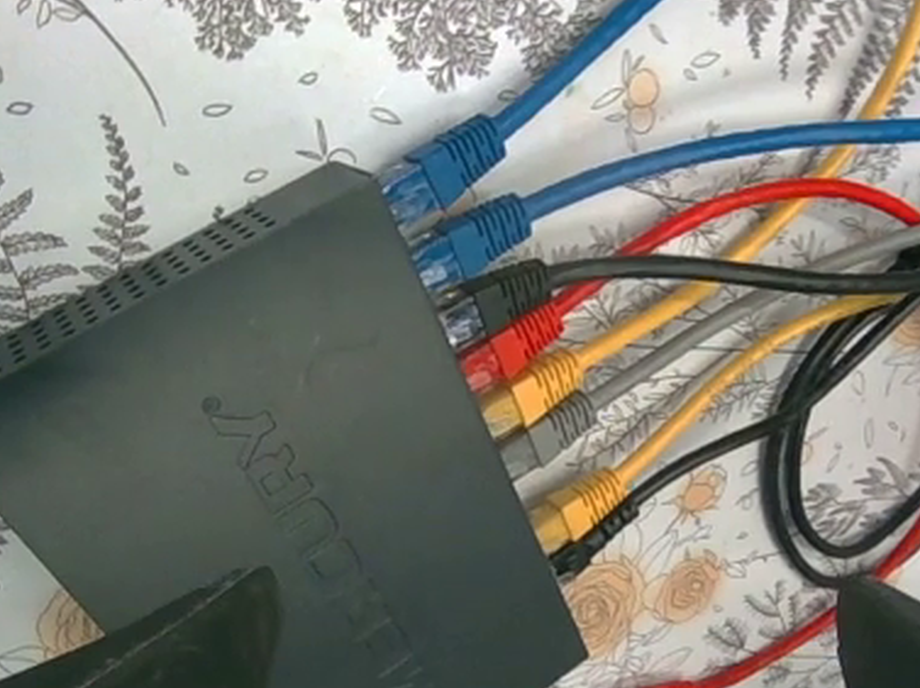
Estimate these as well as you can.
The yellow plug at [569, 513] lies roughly 128 mm from the fingertips.
